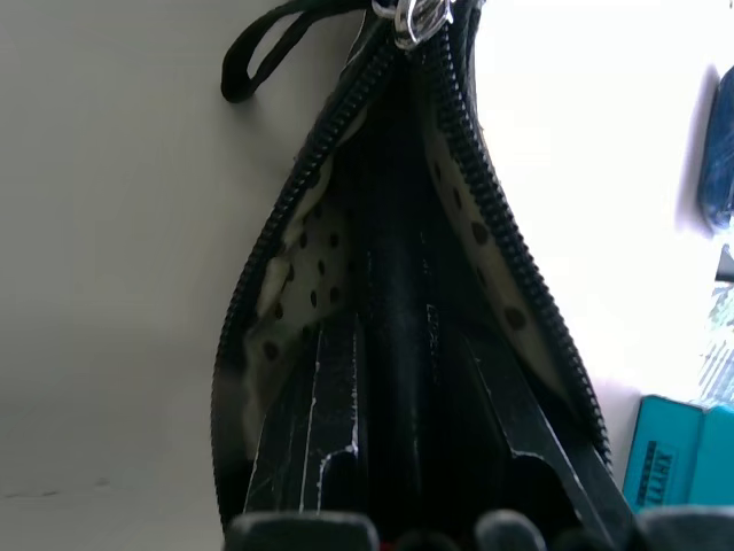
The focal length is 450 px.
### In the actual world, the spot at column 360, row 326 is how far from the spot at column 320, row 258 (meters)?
0.018 m

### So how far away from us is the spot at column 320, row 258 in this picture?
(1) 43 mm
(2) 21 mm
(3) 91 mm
(3) 91 mm

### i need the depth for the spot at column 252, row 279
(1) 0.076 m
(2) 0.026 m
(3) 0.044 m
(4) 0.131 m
(1) 0.076 m

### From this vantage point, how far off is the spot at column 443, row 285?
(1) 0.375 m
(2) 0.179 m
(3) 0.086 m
(3) 0.086 m

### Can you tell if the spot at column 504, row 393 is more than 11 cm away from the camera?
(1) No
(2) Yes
(1) No

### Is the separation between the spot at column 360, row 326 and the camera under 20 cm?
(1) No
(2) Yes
(2) Yes

